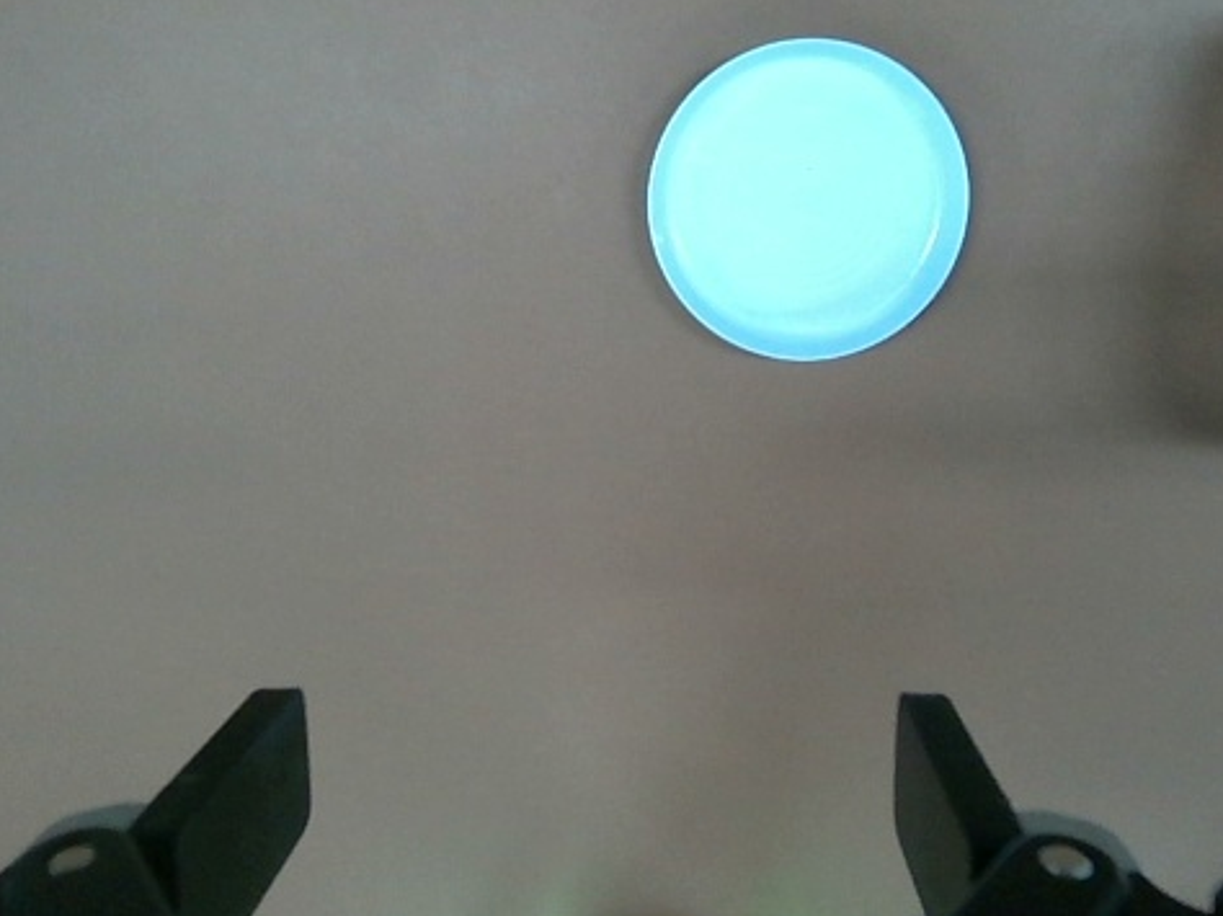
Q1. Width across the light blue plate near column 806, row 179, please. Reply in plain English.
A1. Best guess: 18.6 cm.

